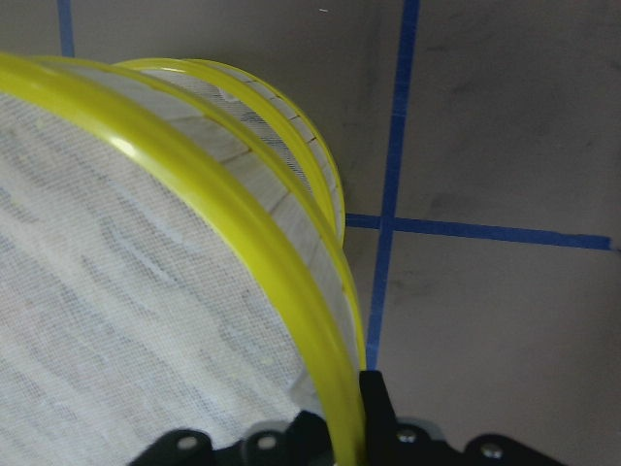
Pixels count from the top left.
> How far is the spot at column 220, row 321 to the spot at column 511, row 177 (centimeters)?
23.4
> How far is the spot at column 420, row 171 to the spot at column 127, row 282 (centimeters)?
21.8
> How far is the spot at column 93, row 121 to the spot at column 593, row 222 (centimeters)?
31.7
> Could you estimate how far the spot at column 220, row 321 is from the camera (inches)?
6.3
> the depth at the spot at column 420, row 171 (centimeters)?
31.5
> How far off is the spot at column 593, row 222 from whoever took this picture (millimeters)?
307
